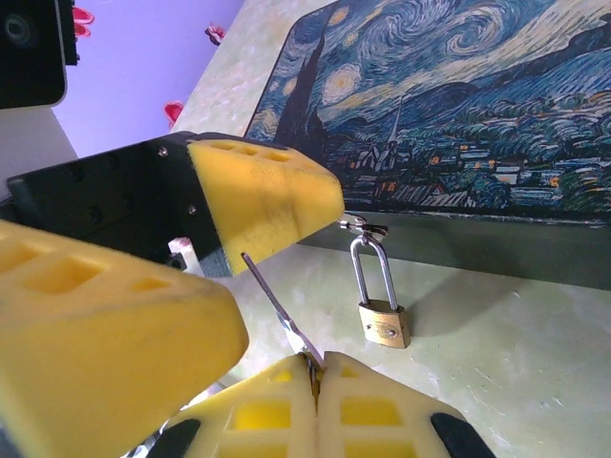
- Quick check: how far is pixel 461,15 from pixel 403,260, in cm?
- 15.1 centimetres
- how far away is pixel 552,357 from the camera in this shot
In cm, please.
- 18.5 centimetres
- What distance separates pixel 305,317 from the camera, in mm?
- 294 millimetres
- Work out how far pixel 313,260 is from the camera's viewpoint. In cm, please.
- 31.3 centimetres
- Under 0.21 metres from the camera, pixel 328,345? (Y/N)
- N
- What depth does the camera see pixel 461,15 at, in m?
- 0.197 metres
